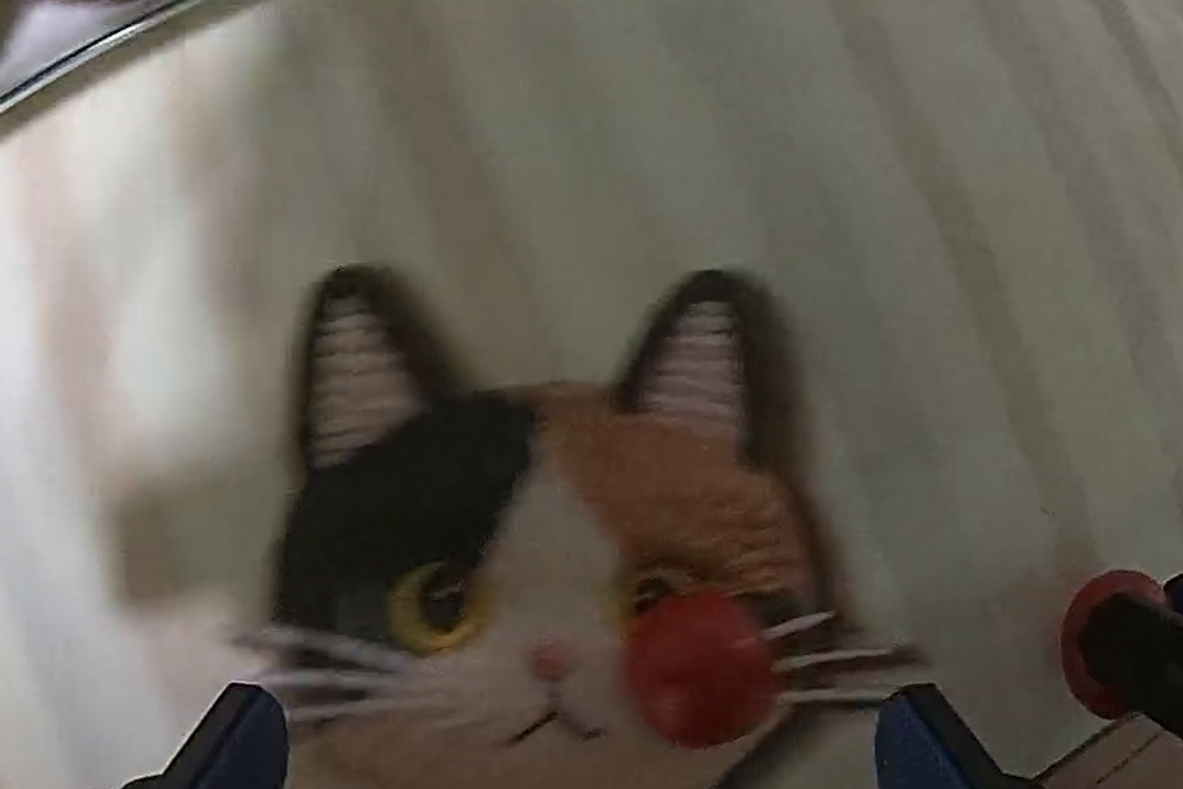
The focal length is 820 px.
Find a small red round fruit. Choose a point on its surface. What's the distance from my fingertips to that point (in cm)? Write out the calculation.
Where the fingertips would meet: pixel (576, 675), depth: about 13.1 cm
Small red round fruit: pixel (702, 680), depth: about 13.5 cm
Forward = object depth - fingertip depth = 13.5 - 13.1 = 0.4 cm
Right of the fingertips: about 2.1 cm
Down from the fingertips: about 0.2 cm
Straight-line distance = sqrt(forward^2 + right^2 + down^2) = sqrt(0.4^2 + 2.1^2 + 0.2^2) = 2.1 cm
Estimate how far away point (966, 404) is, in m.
0.158
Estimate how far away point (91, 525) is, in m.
0.142
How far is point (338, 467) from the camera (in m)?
0.147
